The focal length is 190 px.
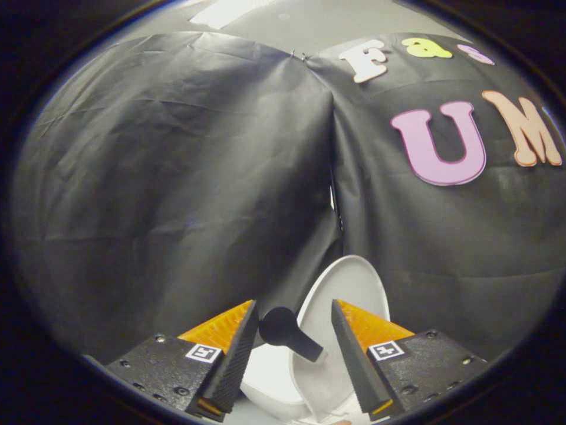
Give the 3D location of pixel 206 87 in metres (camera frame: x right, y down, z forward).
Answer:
(-0.254, -0.452, 0.431)

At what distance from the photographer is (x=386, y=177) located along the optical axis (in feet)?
1.60

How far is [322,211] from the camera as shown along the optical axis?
48.7 cm

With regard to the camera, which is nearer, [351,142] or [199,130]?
[199,130]

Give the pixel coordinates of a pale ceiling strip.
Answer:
[295, 18]

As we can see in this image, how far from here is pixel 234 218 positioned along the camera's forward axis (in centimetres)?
35.8

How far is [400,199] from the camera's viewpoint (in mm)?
454

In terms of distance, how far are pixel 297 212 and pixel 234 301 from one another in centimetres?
26.0

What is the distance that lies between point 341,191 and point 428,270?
0.36m

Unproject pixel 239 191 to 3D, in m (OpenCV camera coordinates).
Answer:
(-0.089, -0.049, 0.382)

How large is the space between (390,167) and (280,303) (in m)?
0.51

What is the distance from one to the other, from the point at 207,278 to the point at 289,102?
2.183ft

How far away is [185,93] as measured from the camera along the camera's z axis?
38.3cm

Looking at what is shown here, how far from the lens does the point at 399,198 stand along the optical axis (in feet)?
1.49

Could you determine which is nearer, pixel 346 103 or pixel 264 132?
pixel 264 132

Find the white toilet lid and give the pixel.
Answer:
[344, 290]

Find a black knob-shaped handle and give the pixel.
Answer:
(286, 334)

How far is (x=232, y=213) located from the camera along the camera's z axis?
0.36 metres

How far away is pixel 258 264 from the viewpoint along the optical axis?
351 millimetres

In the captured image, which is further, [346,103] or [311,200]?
[346,103]
